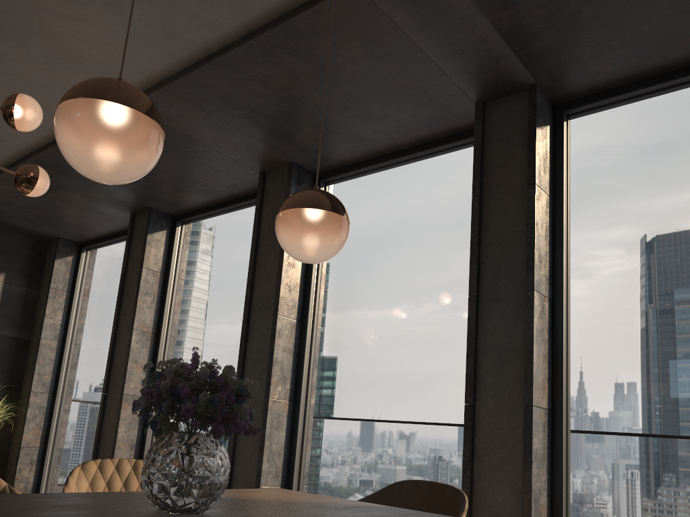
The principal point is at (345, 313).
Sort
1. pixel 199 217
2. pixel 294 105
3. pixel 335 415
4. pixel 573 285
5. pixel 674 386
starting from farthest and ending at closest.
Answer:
pixel 199 217 → pixel 335 415 → pixel 294 105 → pixel 573 285 → pixel 674 386

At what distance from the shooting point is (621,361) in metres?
3.04

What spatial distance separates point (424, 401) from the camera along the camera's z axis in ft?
12.2

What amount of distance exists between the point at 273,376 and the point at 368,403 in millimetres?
729

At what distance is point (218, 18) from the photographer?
3.10 m

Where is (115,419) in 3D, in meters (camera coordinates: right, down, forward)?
(-2.10, 0.98, 5.45)

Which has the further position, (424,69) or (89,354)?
(89,354)

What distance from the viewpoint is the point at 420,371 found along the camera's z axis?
3791 millimetres

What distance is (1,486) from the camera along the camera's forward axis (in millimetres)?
1848

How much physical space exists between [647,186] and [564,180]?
17.5 inches

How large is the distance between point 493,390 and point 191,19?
8.26 feet

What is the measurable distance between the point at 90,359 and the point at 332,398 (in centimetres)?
354

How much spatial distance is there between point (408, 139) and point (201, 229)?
7.99ft

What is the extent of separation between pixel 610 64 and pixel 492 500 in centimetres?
236

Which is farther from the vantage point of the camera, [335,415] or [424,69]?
[335,415]

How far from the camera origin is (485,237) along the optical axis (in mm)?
3386

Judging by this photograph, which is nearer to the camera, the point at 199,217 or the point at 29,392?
the point at 199,217

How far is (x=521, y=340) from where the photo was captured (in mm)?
3123

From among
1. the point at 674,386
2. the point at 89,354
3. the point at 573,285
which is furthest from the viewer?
the point at 89,354

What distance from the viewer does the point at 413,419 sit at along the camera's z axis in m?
3.75

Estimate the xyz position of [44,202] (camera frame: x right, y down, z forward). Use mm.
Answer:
(-2959, -1090, 5853)

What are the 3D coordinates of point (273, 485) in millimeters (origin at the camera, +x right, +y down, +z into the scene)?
(-497, 1209, 4162)

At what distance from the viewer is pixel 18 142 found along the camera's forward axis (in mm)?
4703
